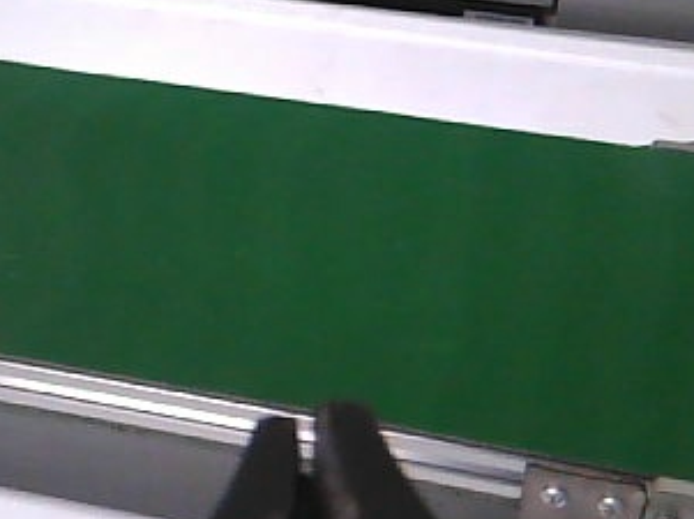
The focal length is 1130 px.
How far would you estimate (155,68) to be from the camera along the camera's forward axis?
583 mm

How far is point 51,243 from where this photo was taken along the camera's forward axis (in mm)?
385

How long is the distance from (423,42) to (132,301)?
0.944 feet

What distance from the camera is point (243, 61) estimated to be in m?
0.59

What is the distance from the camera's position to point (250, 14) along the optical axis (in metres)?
0.62

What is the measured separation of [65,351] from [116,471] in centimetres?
4.9

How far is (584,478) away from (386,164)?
0.465 feet

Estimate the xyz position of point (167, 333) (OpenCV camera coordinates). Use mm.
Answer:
(-57, 23, 359)

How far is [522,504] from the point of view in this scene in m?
0.34

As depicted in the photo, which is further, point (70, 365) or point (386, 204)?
point (386, 204)

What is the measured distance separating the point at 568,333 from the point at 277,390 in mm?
93

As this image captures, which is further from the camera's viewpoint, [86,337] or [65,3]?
[65,3]

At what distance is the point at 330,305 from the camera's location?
0.37 metres

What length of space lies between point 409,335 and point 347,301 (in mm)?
24

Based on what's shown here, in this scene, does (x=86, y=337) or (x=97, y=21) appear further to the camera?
(x=97, y=21)

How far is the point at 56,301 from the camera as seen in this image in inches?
14.46

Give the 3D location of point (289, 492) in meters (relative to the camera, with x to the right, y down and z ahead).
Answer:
(-0.005, 0.019, 0.095)

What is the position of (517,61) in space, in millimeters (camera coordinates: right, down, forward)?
(89, -103, 590)

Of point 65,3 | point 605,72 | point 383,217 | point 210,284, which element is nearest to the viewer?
point 210,284

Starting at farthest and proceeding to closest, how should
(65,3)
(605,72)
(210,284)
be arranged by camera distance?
(65,3) > (605,72) > (210,284)

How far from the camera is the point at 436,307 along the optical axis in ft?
1.21

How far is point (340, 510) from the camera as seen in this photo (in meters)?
0.09

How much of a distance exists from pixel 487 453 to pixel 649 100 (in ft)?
0.95
